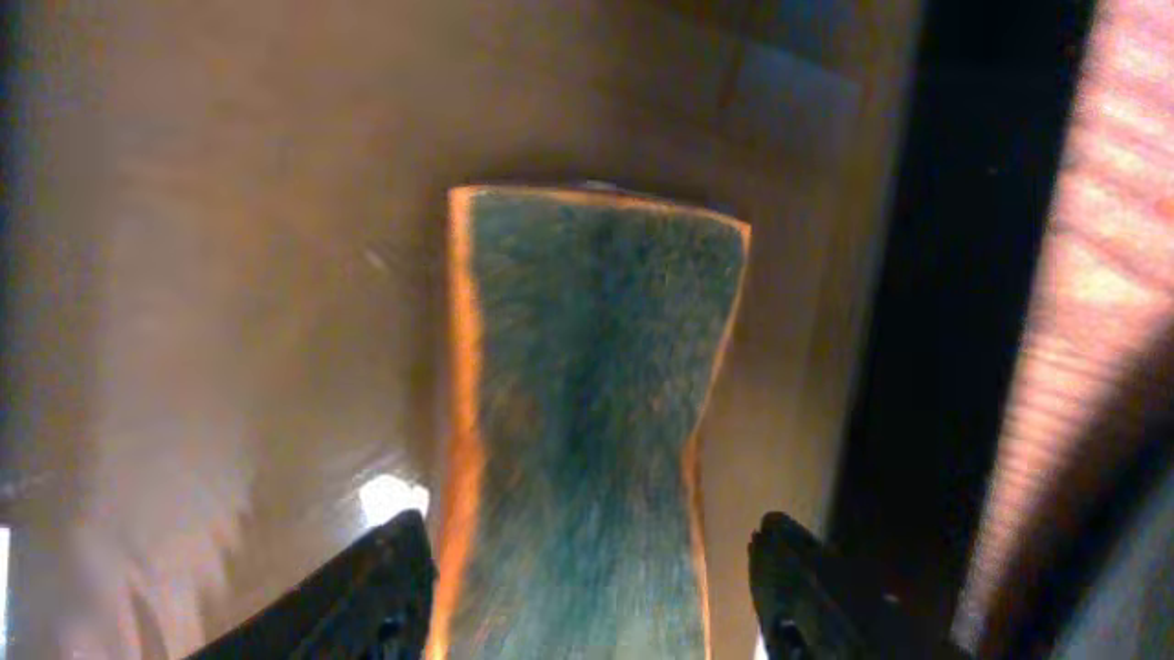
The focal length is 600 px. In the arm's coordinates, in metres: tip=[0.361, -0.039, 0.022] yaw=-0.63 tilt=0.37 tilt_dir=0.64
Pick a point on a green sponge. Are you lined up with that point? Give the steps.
Green sponge: pixel (587, 422)
Going straight down, the gripper lands at: (583, 530)
Gap right in the image ≈ 0.000 m
Gap up in the image ≈ 0.019 m
Image right, in the arm's axes = (cos(yaw), sin(yaw)) = (cos(-0.63), sin(-0.63)) = (0.808, -0.589)
Image up, in the arm's axes = (-sin(yaw), cos(yaw)) = (0.589, 0.808)
Move = gap right × image right + gap up × image up = 0.000 × (0.808, -0.589) + 0.019 × (0.589, 0.808) = (0.011, 0.015) m
Target = tip + move = (0.361, -0.039) + (0.011, 0.015) = (0.372, -0.024) m
Length of the move = √(0.011² + 0.015²) = 0.019 m
Lined up (within 0.02 m)? 0.019 < 0.02, so yes
